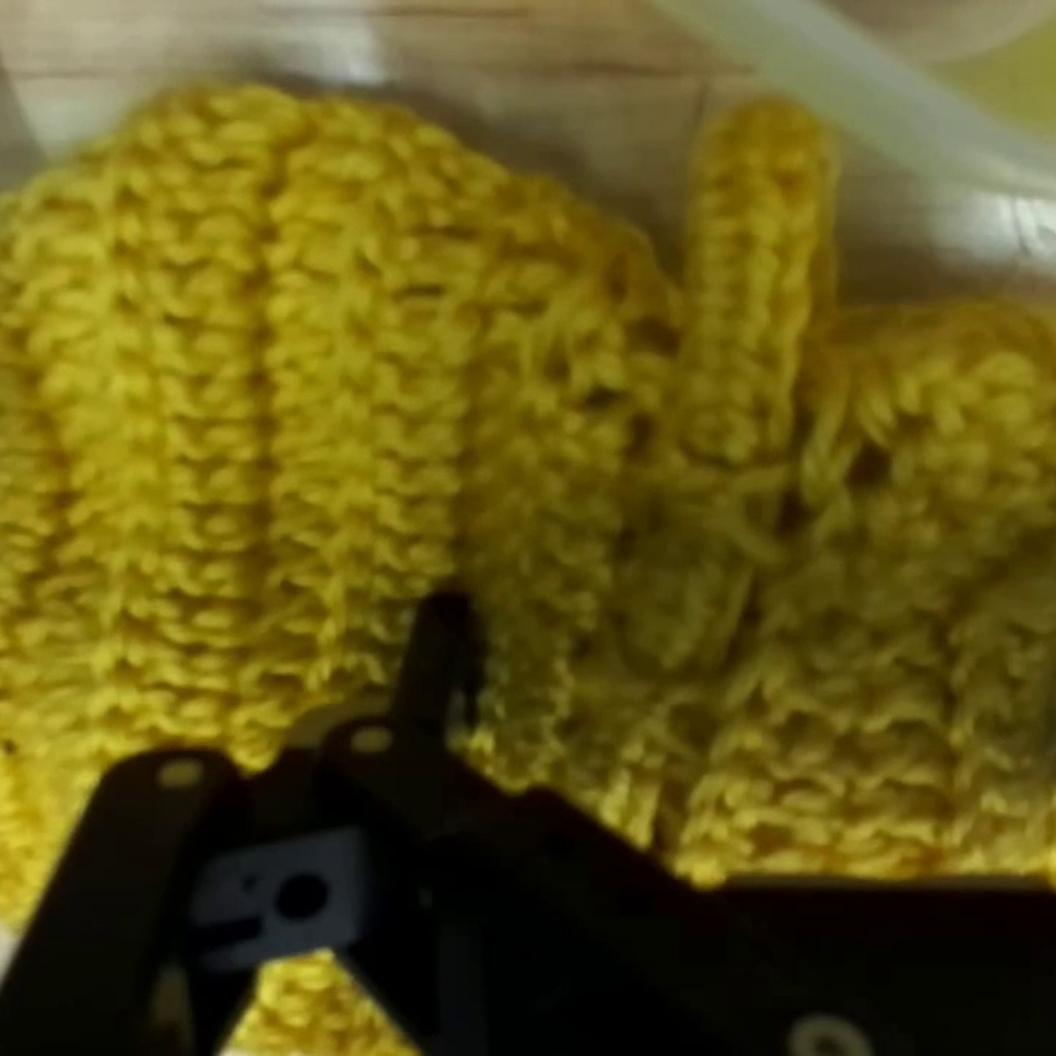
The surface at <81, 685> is 0.02 m above the tabletop.
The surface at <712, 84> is 0.00 m above the tabletop.
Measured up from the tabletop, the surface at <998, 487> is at 0.03 m.
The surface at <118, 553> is 0.02 m above the tabletop.
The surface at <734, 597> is 0.03 m above the tabletop.
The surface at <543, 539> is 0.02 m above the tabletop.
